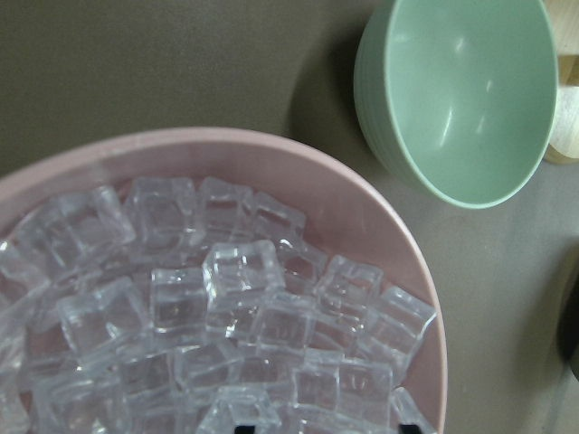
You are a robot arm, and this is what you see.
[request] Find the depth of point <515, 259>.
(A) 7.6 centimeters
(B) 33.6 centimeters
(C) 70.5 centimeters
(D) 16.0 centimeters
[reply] B
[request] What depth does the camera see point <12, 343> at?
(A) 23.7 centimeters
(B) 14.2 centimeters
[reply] B
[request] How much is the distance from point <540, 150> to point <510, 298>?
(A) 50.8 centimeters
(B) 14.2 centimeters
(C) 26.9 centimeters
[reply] B
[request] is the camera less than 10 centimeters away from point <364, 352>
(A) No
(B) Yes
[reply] A
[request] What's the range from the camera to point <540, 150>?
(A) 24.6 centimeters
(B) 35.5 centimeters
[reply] A
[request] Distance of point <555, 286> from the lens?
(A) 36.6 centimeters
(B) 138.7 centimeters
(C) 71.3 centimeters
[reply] A
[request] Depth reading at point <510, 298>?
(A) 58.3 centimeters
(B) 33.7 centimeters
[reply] B
